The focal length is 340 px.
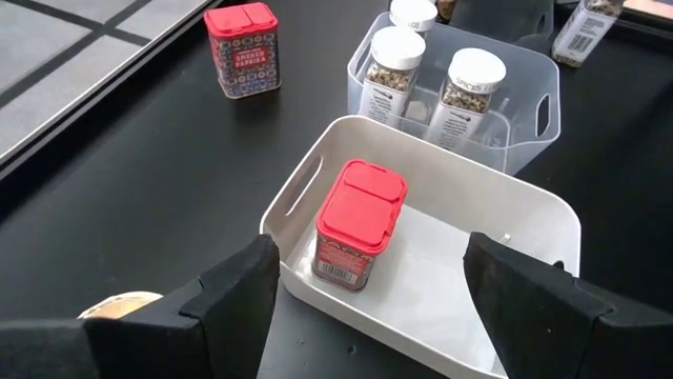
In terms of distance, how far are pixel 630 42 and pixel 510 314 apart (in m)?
0.70

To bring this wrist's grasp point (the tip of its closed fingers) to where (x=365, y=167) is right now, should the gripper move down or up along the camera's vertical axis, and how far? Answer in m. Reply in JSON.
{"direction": "up", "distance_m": 0.036}

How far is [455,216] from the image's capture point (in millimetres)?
306

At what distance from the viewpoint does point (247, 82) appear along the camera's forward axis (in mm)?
379

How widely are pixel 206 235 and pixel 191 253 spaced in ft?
0.06

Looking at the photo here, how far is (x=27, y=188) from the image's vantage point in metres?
0.30

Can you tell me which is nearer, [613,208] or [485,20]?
[613,208]

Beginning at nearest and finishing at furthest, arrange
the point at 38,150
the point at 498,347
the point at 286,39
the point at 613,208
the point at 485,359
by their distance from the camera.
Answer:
1. the point at 498,347
2. the point at 485,359
3. the point at 38,150
4. the point at 613,208
5. the point at 286,39

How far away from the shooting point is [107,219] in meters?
0.29

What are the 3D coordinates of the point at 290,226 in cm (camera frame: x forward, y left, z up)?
(26.6, 3.8, -2.7)

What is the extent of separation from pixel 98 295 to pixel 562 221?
0.35 meters

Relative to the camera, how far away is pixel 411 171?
0.29 m

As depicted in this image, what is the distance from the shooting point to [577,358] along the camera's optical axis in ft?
0.20

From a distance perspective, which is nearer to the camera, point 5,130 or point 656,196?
point 656,196

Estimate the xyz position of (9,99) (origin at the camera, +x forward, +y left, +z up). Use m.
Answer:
(1.274, 1.246, 0.352)

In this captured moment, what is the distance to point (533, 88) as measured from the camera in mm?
367

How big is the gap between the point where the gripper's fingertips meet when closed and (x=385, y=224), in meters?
0.11

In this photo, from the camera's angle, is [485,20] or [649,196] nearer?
[649,196]

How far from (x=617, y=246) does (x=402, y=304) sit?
229 mm

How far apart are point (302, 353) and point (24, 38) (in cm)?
199.1

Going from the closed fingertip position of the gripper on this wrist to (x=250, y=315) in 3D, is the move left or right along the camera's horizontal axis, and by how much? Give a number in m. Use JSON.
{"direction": "left", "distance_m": 0.031}

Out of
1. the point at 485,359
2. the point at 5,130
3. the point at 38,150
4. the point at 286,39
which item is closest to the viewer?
the point at 485,359

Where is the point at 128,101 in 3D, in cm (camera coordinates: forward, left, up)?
(37.3, 23.3, 10.1)

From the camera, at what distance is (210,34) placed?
0.34 metres

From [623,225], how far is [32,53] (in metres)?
2.02

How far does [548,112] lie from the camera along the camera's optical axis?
0.32m

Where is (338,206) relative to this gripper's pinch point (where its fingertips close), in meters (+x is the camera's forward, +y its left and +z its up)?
(0.111, 0.011, 0.010)
